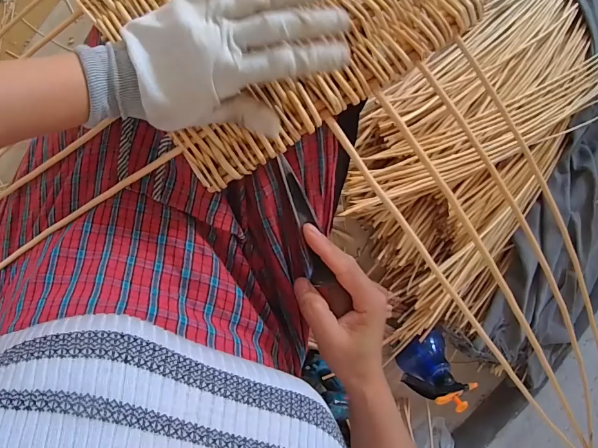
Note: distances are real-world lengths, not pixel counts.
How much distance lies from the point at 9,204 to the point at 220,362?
267mm

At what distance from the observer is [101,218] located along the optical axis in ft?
1.035

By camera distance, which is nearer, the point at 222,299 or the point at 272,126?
the point at 272,126

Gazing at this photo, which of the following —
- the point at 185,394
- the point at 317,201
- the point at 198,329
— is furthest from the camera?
the point at 317,201

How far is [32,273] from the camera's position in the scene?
0.289 m

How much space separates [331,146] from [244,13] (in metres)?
0.139

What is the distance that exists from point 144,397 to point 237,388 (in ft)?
0.216

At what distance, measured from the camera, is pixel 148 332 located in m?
0.223

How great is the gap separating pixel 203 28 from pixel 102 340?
20.6 centimetres

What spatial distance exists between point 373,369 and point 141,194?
0.270 m

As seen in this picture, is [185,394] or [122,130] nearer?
[185,394]

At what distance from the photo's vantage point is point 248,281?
1.202 ft

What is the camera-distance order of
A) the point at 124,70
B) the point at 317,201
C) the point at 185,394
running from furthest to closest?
the point at 317,201, the point at 124,70, the point at 185,394

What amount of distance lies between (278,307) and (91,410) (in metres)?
0.252

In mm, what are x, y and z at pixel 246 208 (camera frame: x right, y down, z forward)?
(-47, -14, 356)

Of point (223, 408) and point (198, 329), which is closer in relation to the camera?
point (223, 408)

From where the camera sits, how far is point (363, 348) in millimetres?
338

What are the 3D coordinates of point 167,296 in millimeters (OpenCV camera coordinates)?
(-109, 63, 318)

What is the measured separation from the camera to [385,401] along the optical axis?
14.32 inches

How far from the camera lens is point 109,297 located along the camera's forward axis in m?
0.290

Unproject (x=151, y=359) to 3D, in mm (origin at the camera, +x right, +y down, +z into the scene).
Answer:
(-79, 78, 204)

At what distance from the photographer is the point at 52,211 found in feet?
1.023

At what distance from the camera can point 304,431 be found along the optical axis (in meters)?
0.242
